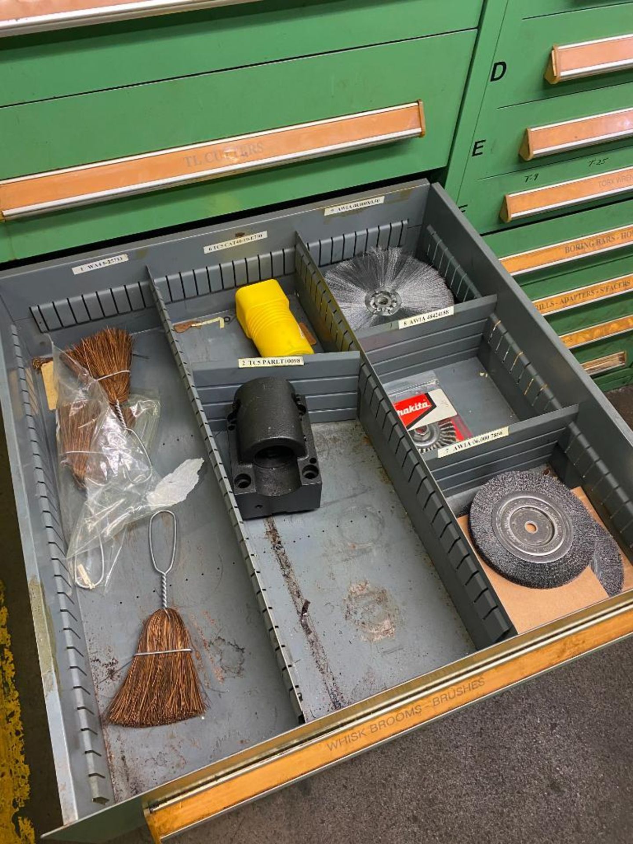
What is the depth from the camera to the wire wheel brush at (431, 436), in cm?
128.6
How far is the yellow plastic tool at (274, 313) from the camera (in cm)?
126.4
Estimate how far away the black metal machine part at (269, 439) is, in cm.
107.4
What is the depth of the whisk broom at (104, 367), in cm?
123.6
